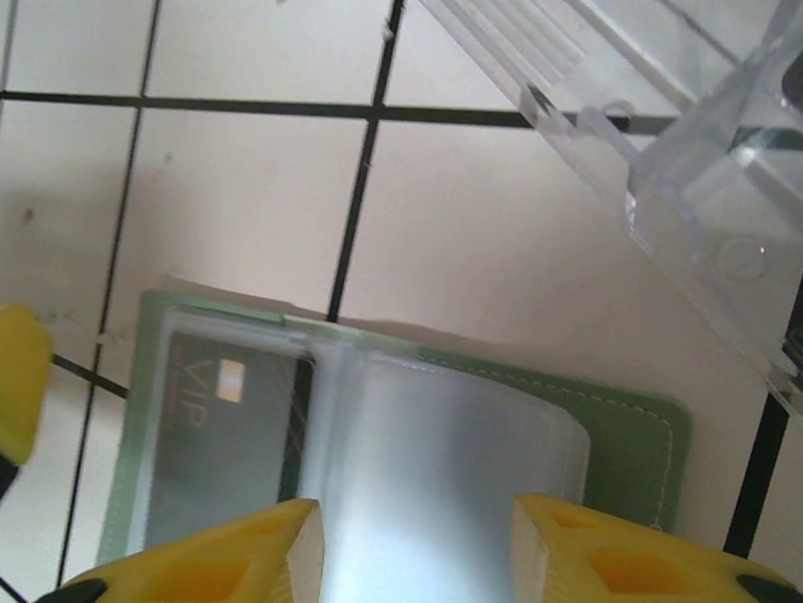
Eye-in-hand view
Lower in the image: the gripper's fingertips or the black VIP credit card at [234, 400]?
The gripper's fingertips.
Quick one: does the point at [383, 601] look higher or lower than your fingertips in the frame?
Lower.
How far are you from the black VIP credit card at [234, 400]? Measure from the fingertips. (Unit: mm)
84 mm.
